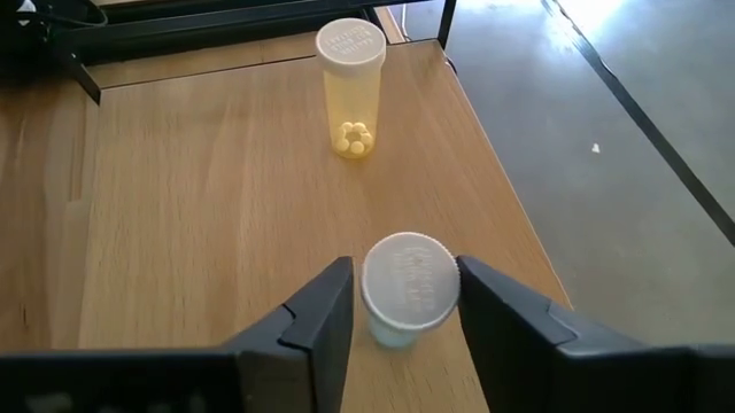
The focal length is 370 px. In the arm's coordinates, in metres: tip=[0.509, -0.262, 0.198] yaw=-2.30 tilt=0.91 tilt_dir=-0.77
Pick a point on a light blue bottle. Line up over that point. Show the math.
Light blue bottle: at (404, 291)
Going straight down, the gripper lands at: (410, 270)
Error right in the picture ~ -0.004 m
Error up in the picture ~ -0.010 m
Picture right, in the arm's axes = (cos(yaw), sin(yaw)) = (cos(-2.30), sin(-2.30)) = (-0.666, -0.746)
Picture up, in the arm's axes = (-sin(yaw), cos(yaw)) = (0.746, -0.666)
Move = error right * picture right + error up * picture up = -0.004 * (-0.666, -0.746) + (-0.010) * (0.746, -0.666) = (-0.005, 0.010) m
Goal = tip + move = (0.509, -0.262) + (-0.005, 0.010) = (0.504, -0.252) m
Distance to move = sqrt((-0.005)**2 + 0.010**2) = 0.011 m
Lined up before moving (within 0.02 m)? 0.011 < 0.02, so yes
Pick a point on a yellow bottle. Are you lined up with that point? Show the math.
Yellow bottle: at (349, 85)
Going straight down, the gripper lands at: (410, 270)
Error right in the picture ~ -0.021 m
Error up in the picture ~ 0.076 m
Picture right, in the arm's axes = (cos(yaw), sin(yaw)) = (cos(-2.30), sin(-2.30)) = (-0.666, -0.746)
Picture up, in the arm's axes = (-sin(yaw), cos(yaw)) = (0.746, -0.666)
Move = error right * picture right + error up * picture up = -0.021 * (-0.666, -0.746) + 0.076 * (0.746, -0.666) = (0.071, -0.035) m
Goal = tip + move = (0.509, -0.262) + (0.071, -0.035) = (0.580, -0.297) m
Distance to move = sqrt(0.071**2 + (-0.035)**2) = 0.079 m
Lined up (within 0.02 m)? 0.079 >= 0.02, so no
